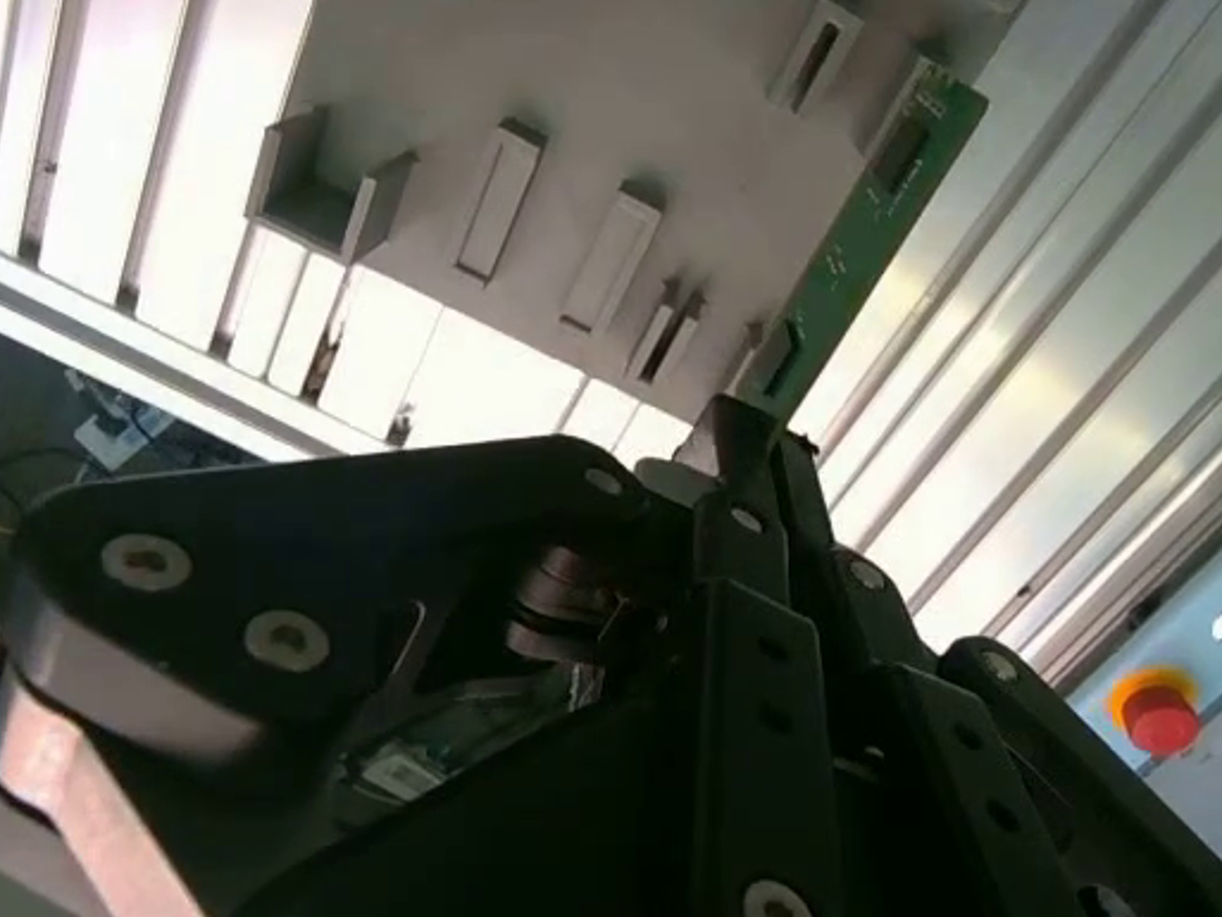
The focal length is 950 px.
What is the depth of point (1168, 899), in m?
0.098
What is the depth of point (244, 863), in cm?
6.8
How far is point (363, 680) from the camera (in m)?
0.075
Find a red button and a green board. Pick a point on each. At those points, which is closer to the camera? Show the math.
Red button: at (1161, 722), depth ≈ 39.3 cm
Green board: at (939, 115), depth ≈ 15.9 cm
Depths: 15.9 < 39.3
Closer: green board
